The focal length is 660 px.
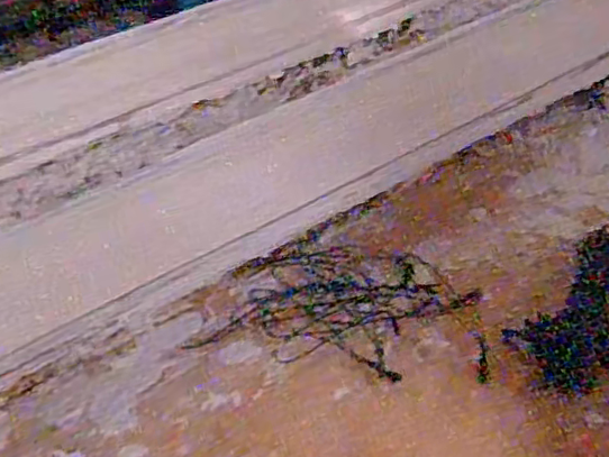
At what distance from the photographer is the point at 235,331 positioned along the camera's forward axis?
469 millimetres

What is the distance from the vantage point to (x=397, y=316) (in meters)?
0.458

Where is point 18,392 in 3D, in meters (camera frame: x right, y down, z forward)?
(-0.184, 0.105, 0.445)

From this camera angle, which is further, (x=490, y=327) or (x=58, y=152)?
(x=58, y=152)

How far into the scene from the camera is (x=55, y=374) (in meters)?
0.453

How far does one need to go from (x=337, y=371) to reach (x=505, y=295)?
13.1cm

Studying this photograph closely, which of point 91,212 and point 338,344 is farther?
point 91,212

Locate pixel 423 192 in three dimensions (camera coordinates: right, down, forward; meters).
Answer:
(0.099, -0.030, 0.543)

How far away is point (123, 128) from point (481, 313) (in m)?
0.338

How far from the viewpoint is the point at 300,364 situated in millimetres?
447

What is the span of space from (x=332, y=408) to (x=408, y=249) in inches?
5.55

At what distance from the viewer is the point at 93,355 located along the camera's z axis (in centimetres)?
46.3

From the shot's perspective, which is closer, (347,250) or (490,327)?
(490,327)

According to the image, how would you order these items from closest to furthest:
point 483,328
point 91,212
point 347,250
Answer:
point 483,328 → point 347,250 → point 91,212

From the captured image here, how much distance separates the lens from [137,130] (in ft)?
1.912

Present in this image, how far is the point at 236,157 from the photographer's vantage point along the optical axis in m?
0.587

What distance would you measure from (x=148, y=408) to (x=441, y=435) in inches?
7.33

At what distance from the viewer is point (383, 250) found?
50.1 centimetres

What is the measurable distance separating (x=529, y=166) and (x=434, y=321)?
19.4cm

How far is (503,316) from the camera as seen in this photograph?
1.478 ft

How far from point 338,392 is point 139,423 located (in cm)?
12.7

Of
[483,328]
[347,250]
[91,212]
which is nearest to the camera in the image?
[483,328]

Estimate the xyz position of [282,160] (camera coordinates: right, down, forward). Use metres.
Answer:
(-0.019, -0.061, 0.588)
